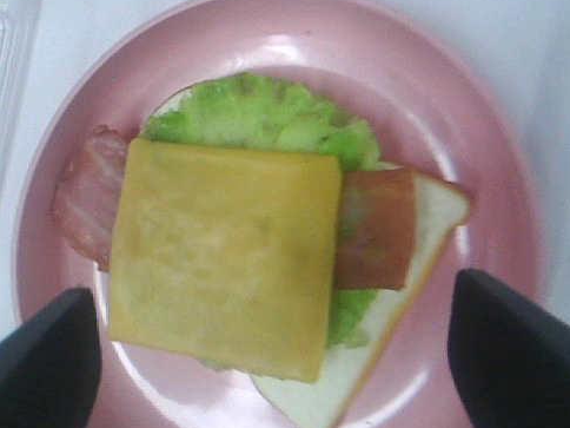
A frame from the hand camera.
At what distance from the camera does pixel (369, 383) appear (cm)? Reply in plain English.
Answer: 24.2 cm, roughly.
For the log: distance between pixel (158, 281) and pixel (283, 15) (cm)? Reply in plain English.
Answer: About 11.6 cm.
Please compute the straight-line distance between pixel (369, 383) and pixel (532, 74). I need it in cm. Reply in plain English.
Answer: Around 13.8 cm, point to point.
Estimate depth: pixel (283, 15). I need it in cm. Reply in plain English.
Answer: Roughly 23.4 cm.
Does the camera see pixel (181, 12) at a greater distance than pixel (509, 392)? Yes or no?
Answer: yes
